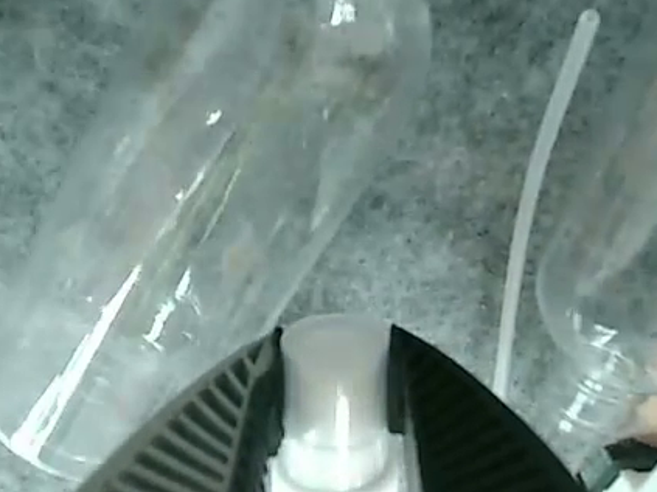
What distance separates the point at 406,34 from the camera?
0.447ft

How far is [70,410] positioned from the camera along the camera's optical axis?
0.166 meters

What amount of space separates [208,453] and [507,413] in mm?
45

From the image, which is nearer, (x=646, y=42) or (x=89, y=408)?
(x=646, y=42)

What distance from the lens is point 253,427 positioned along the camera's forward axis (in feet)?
0.360

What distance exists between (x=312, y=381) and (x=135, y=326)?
0.053 metres

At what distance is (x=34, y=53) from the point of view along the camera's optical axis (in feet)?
0.450

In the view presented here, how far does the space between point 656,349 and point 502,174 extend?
0.057 m

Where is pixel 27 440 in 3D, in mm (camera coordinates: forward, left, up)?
(169, 71, -46)

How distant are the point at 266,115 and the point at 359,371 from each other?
5.4 centimetres

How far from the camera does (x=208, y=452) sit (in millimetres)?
102

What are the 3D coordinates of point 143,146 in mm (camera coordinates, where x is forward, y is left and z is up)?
(143, 37, 20)

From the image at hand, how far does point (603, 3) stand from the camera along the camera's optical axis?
0.438 ft

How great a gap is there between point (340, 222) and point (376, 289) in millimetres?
18

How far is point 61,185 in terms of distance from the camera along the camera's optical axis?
0.146 meters

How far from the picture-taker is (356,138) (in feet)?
0.468

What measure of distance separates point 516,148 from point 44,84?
0.307ft

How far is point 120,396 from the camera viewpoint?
16.5 cm

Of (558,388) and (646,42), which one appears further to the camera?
(558,388)

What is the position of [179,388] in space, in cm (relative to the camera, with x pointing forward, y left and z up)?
(16.4, 3.5, -3.3)
